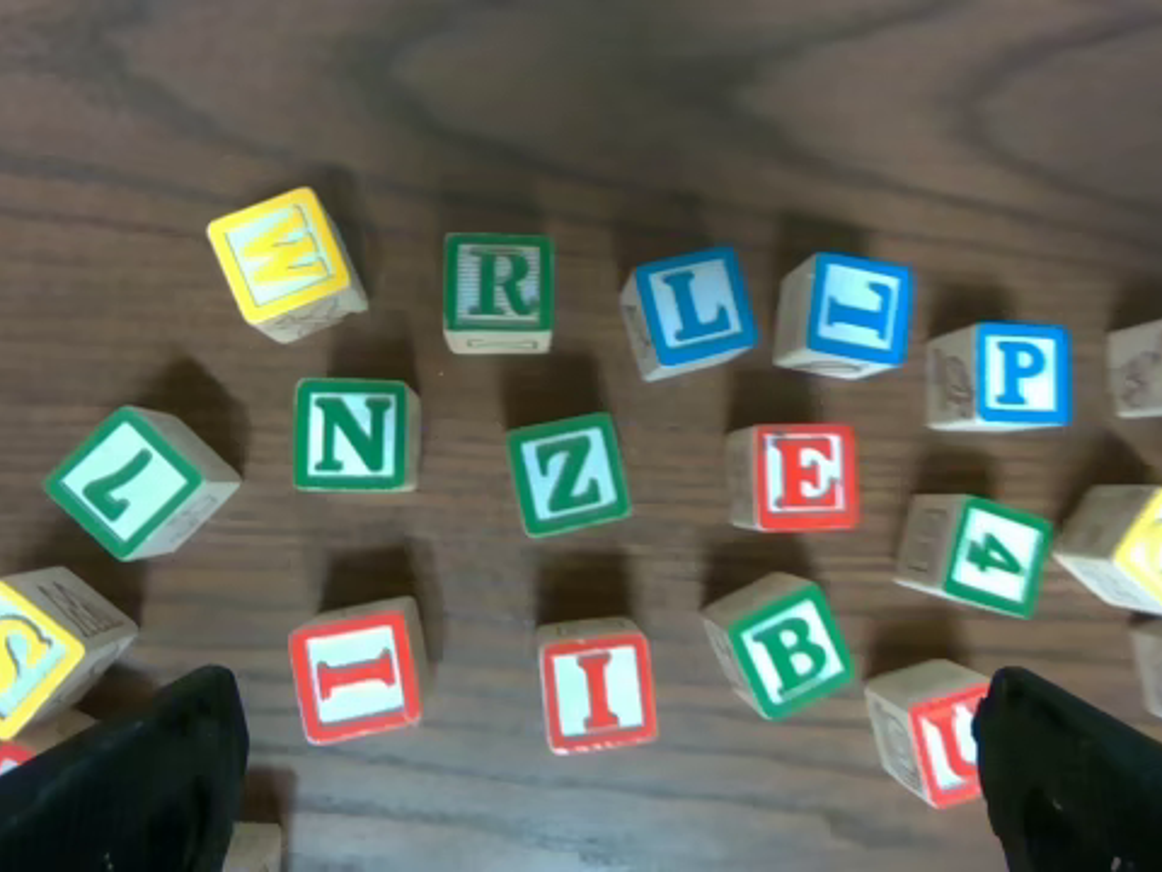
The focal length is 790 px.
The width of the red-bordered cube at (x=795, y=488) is 1.5 in.
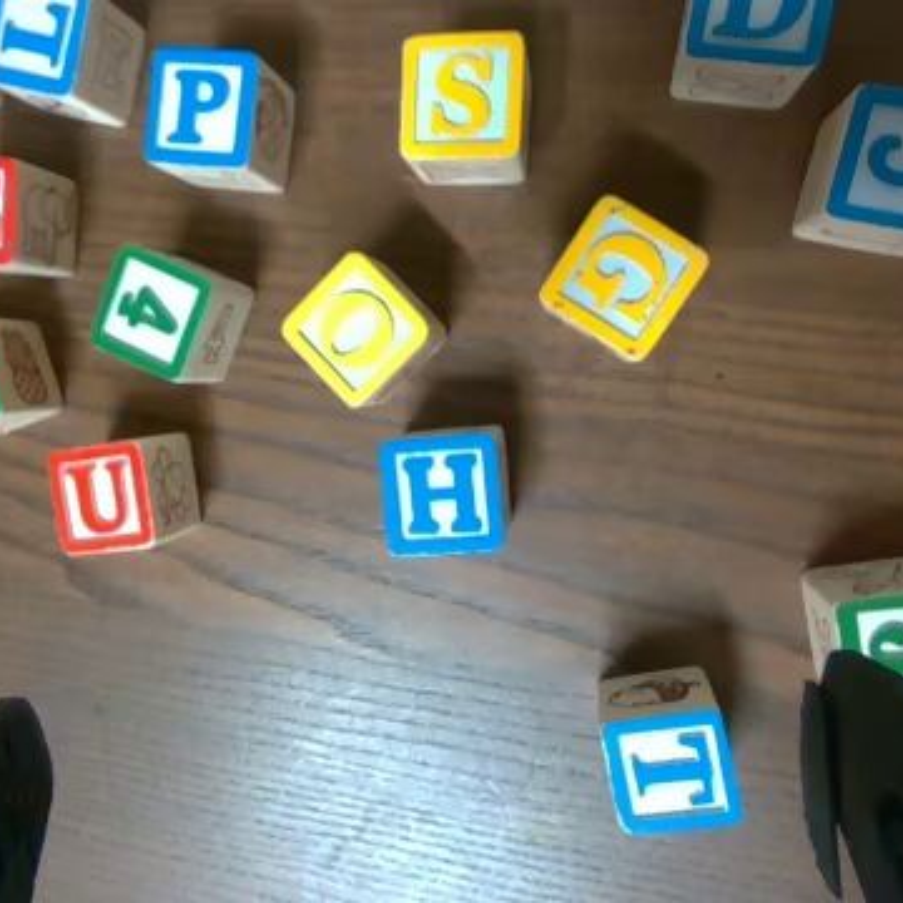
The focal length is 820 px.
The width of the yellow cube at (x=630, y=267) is 1.2 in.
